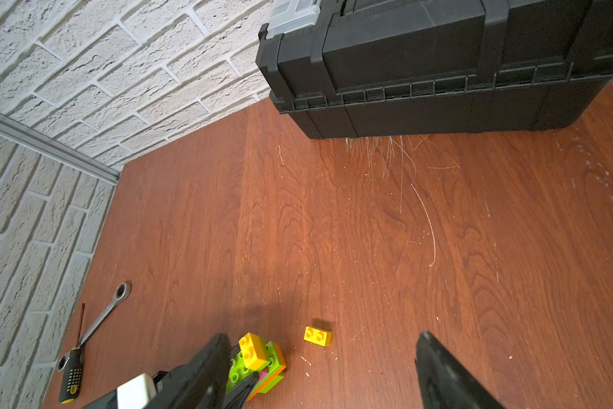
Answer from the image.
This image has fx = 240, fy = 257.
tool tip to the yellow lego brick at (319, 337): 0.249m.
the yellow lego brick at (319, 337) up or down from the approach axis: Down.
